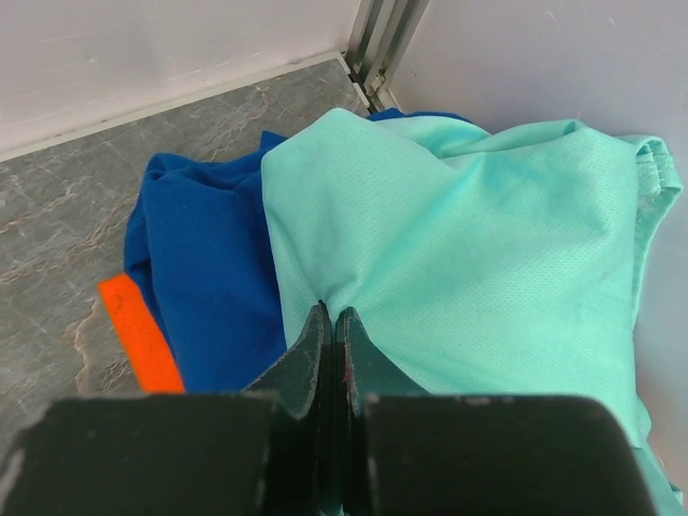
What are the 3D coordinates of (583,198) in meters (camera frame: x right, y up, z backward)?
(0.095, 0.024, -0.165)

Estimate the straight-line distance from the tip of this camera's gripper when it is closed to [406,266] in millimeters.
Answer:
35

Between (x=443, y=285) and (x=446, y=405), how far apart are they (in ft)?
0.429

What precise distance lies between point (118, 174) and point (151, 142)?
27mm

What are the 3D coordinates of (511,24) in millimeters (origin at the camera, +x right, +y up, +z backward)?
(87, 120, -213)

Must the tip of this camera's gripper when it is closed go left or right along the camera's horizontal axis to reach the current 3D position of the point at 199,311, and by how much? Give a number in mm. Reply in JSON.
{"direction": "left", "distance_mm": 58}

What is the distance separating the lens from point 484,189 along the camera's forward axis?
0.179 metres

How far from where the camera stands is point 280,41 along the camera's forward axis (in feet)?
0.891

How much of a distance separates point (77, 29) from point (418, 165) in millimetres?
174

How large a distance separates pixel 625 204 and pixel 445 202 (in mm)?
70

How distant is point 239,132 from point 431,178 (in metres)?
0.141

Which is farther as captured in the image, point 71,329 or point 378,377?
point 71,329

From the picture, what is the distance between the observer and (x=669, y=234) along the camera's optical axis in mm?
185

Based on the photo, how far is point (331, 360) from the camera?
0.320 feet

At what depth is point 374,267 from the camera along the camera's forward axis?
155mm

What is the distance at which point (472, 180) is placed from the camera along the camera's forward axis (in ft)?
0.587

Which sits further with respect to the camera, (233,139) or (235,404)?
(233,139)

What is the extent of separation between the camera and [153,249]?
0.182 m

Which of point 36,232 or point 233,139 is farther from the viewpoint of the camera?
point 233,139

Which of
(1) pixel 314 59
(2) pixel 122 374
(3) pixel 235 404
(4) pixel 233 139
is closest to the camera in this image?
(3) pixel 235 404

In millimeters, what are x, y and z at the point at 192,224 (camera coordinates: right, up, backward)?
(-64, 15, -179)

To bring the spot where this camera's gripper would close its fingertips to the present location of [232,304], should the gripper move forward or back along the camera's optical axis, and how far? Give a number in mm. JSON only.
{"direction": "forward", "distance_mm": 30}

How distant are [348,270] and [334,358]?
0.182 ft

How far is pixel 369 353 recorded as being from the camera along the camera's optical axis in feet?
0.331

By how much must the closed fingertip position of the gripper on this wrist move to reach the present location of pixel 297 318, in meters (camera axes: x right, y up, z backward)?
(-0.015, -0.002, -0.012)

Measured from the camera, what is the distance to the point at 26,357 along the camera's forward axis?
0.204 meters

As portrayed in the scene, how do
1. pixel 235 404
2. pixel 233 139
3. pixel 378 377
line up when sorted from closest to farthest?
pixel 235 404, pixel 378 377, pixel 233 139
